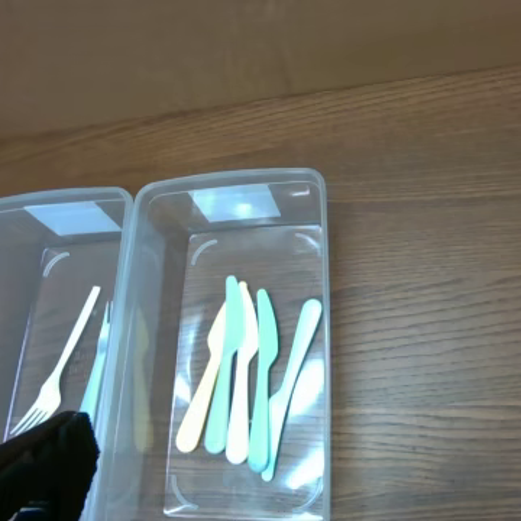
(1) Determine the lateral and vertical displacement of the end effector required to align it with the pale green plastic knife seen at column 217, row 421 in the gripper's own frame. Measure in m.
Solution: 0.092 meters left / 0.260 meters down
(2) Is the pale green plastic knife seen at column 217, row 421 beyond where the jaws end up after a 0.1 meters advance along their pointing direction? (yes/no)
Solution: Yes
